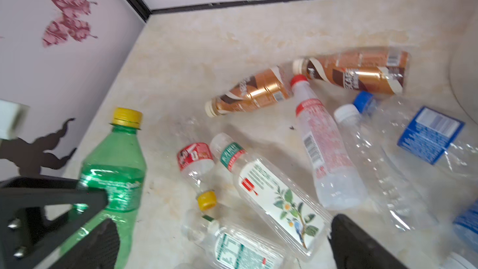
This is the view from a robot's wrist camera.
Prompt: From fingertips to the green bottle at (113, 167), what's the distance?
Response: ~169 mm

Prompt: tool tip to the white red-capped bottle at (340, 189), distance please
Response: ~226 mm

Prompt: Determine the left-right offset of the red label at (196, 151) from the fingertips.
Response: Left 42 mm

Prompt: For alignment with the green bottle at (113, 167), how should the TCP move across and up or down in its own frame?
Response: Left 109 mm, down 67 mm

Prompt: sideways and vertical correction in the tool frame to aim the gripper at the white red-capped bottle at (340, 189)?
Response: Right 143 mm, down 118 mm

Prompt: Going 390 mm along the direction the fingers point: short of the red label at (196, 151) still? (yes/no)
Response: No

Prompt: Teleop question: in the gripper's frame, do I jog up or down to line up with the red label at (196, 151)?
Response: Down

